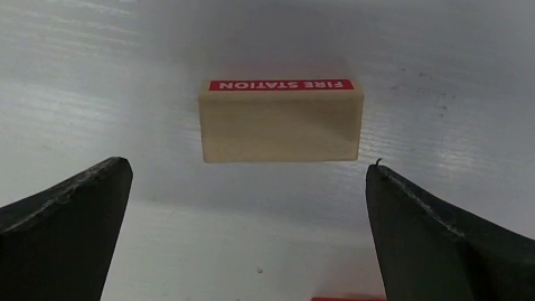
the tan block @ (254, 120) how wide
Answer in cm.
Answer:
3.0 cm
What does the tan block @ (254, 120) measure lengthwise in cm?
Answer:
5.8 cm
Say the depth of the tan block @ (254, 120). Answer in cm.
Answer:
15.9 cm
